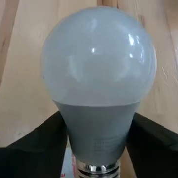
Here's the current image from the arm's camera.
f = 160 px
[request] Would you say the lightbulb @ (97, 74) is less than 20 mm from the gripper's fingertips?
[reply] nope
